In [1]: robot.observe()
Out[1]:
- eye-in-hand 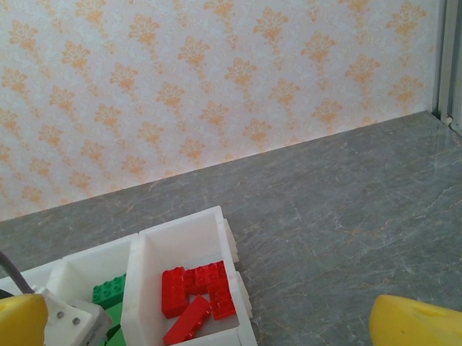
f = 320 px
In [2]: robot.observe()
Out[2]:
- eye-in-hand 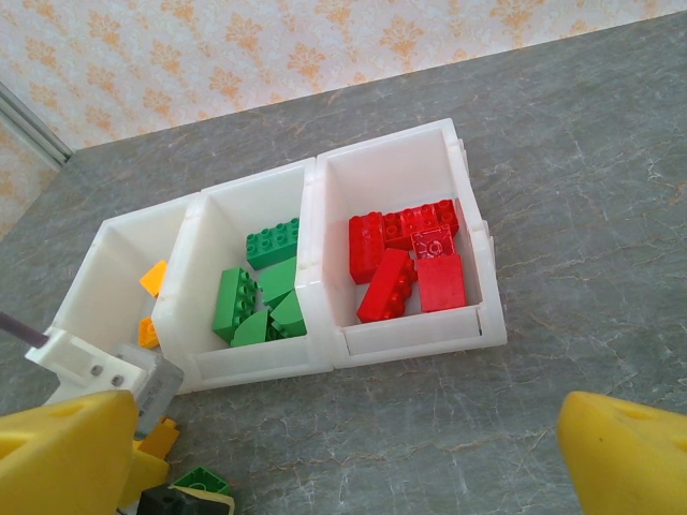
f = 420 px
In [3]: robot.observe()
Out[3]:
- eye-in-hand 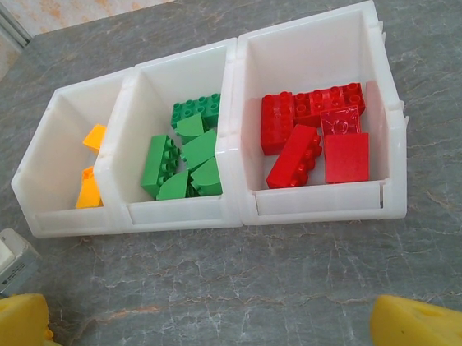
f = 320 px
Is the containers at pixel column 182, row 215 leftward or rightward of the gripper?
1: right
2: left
2
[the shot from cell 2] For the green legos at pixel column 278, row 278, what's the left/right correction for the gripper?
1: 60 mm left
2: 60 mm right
1
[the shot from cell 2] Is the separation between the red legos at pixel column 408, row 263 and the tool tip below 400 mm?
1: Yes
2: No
1
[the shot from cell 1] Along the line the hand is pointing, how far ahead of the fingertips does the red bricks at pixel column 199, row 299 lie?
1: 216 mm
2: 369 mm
1
